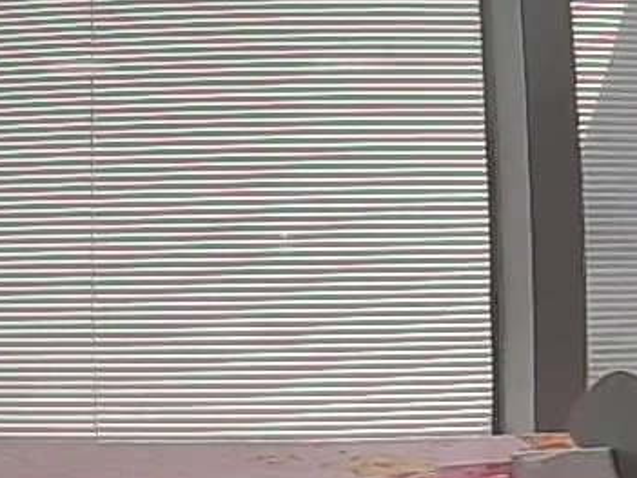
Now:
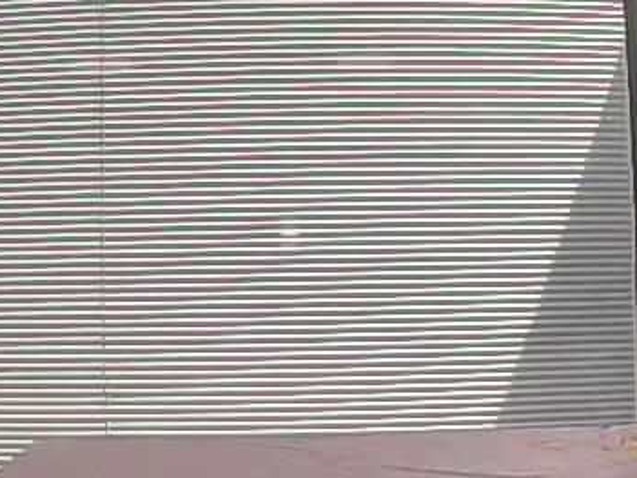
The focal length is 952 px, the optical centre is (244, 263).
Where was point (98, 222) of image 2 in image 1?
out of view
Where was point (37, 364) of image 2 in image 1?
out of view
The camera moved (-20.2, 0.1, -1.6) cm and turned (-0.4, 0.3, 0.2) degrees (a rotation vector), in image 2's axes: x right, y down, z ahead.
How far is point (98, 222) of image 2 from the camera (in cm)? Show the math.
Same point in image 1: out of view, so can't triangulate
Depth by eye ≈ 114.8 cm
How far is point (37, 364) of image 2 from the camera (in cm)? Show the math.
Same point in image 1: out of view, so can't triangulate
Depth by eye ≈ 114.9 cm
